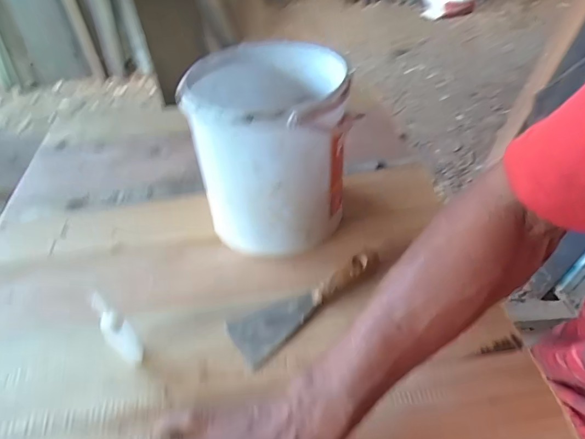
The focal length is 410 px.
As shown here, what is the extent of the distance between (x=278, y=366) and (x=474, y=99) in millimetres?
2466

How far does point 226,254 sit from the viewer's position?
50.5 cm

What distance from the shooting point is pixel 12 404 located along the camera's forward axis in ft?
1.263

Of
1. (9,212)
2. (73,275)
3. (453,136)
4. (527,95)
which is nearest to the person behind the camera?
(73,275)

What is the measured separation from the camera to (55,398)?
15.26 inches

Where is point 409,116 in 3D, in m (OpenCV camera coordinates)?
(0.670, -0.590, 2.359)

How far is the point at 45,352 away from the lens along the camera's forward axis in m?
0.423

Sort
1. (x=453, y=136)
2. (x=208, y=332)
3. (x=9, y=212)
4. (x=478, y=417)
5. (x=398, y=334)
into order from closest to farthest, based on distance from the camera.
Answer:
(x=398, y=334), (x=478, y=417), (x=208, y=332), (x=9, y=212), (x=453, y=136)

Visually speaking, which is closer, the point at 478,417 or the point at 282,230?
the point at 478,417

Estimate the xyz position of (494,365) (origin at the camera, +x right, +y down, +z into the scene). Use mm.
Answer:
(190, 137, 387)

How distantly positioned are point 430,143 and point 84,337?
195.5cm

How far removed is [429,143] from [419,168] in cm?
155.7

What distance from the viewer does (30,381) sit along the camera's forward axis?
40.1cm

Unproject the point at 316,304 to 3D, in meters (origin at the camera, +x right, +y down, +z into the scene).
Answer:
(0.026, 0.091, 0.441)

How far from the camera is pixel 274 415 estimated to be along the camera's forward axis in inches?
12.23

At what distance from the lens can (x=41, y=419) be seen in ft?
1.229

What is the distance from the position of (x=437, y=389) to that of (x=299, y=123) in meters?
0.276

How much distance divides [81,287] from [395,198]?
0.418 m

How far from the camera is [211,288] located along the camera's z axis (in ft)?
1.537

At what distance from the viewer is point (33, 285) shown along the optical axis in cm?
48.4

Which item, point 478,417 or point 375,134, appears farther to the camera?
point 375,134

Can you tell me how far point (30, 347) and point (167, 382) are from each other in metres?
0.158

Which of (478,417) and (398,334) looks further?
(478,417)
